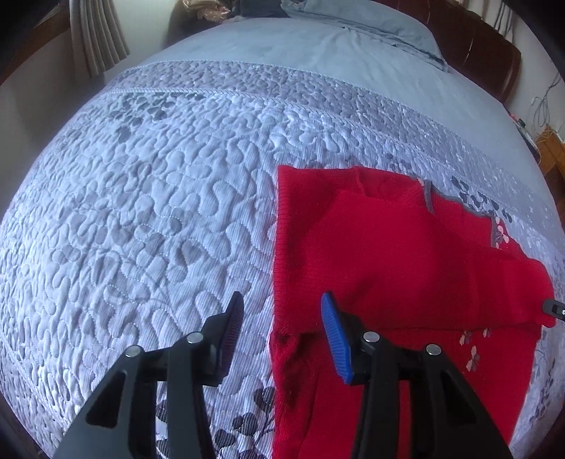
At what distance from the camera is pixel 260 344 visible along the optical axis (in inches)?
5.78

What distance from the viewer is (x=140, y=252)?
16.2cm

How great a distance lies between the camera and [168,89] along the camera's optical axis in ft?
0.90

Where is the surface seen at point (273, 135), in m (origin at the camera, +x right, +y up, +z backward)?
(-0.010, 0.126, -0.239)

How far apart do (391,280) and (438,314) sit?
0.06 meters

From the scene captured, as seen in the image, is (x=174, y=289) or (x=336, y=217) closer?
(x=174, y=289)

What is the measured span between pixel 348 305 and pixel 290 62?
47.9 cm

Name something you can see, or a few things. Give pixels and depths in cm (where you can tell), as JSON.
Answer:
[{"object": "grey-white quilted bedspread", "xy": [148, 219], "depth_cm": 17.6}, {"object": "small red knit sweater", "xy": [399, 254], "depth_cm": 17.4}, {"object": "dark wooden headboard", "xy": [494, 59]}]

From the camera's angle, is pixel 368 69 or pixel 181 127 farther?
pixel 368 69

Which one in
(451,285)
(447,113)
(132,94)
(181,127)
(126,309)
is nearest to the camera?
(126,309)

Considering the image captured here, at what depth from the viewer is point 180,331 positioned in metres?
0.14

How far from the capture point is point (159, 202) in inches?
7.27

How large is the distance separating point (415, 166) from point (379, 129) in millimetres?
81

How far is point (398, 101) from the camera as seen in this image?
339 millimetres

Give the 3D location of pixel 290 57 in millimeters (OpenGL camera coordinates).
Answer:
(19, 426, -371)

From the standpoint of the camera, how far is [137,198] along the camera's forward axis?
18.3cm

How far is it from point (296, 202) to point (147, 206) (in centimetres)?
14.4

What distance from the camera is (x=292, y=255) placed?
16.8 cm
